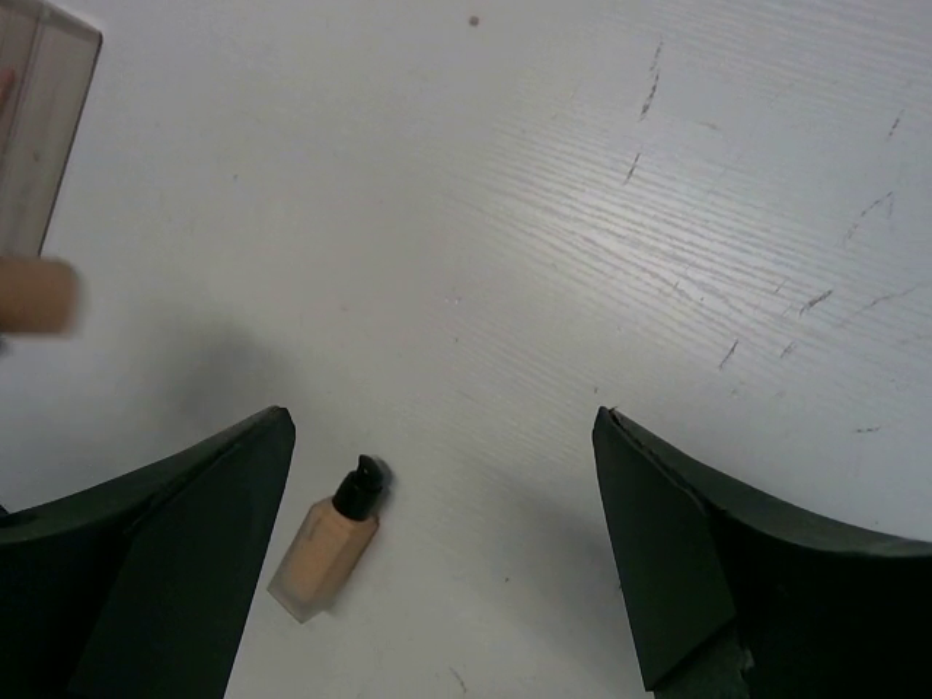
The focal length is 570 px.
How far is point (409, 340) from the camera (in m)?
0.334
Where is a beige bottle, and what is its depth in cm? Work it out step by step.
Pixel: (338, 530)
Opposite edges: (289, 609), (377, 464)
Span in pixels = sqrt((377 - 289)^2 + (609 - 464)^2) = 170 px
Physical span: about 10.0 cm
Distance = focal length * physical span / span in pixels = 570 * 10.0 / 170 = 33.5 cm
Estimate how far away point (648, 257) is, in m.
0.283
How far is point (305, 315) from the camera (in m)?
0.363
